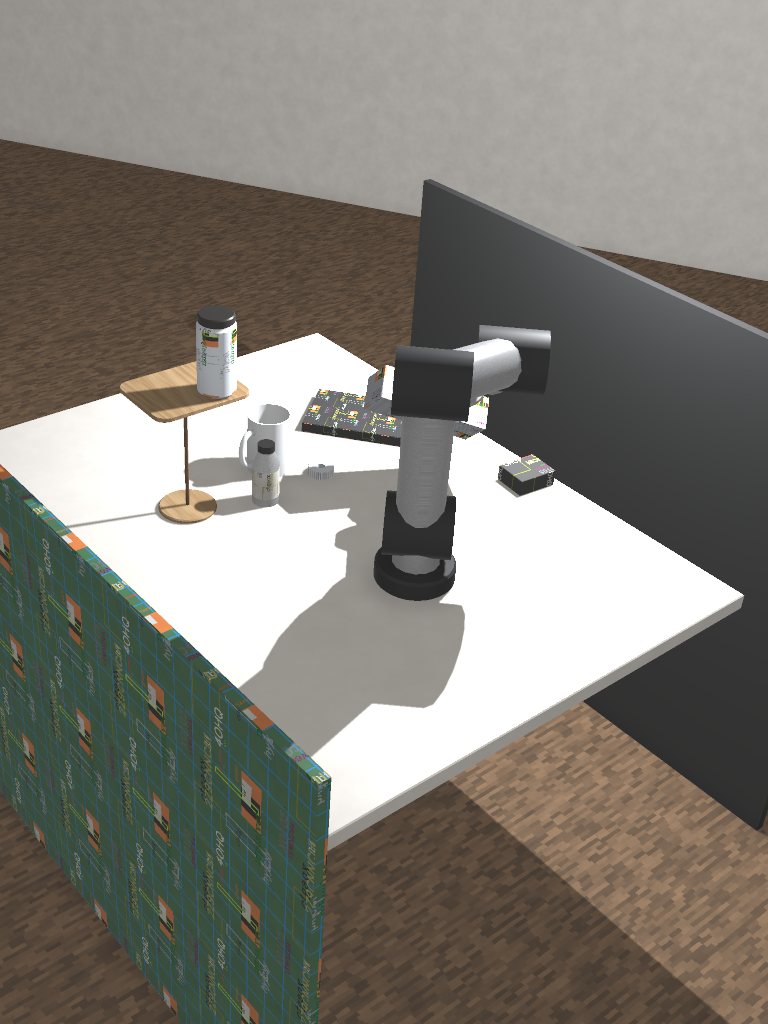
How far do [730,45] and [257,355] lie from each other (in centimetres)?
285.6

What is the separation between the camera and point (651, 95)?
4.941 m

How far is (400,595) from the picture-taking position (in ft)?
6.860

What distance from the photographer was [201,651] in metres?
1.962

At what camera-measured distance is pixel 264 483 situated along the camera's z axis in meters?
2.264

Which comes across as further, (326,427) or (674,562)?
(326,427)

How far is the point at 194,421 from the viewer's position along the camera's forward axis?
8.274 ft

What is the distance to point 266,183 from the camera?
5657 mm

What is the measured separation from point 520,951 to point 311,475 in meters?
0.969

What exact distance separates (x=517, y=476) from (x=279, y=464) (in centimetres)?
43.4

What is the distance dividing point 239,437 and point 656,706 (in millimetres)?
1096

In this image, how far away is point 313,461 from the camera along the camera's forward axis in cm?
239.9

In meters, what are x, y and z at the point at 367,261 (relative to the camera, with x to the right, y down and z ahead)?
(-0.064, -0.970, 5.079)

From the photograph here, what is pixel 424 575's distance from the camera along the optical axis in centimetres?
209.6

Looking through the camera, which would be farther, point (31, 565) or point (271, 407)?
point (271, 407)

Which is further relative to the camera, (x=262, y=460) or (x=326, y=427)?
(x=326, y=427)

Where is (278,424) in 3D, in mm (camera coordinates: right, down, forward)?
(-186, -154, 2312)
